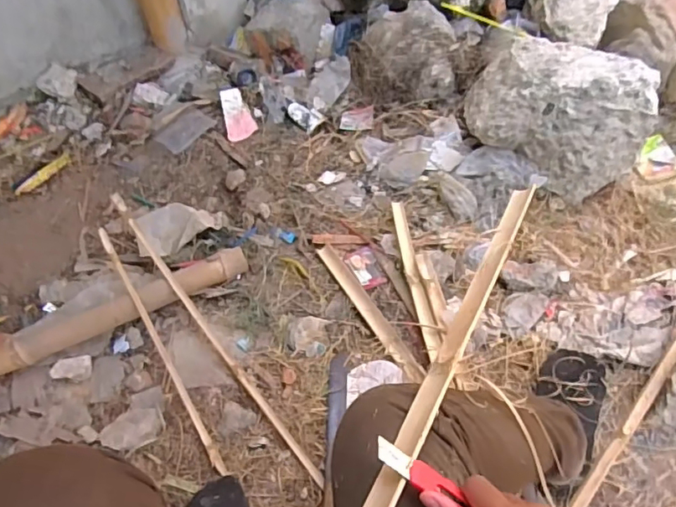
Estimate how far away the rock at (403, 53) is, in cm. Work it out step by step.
Edge pixels: (349, 53), (453, 52)
Actual size ~ 23.3 cm
Size in the image = sqrt((453 - 349)**2 + (53 - 52)**2) = 104 px
Focal length ~ 530 px
Depth = focal length * actual size / size in the image = 530 * 23.3 / 104 = 118.7 cm
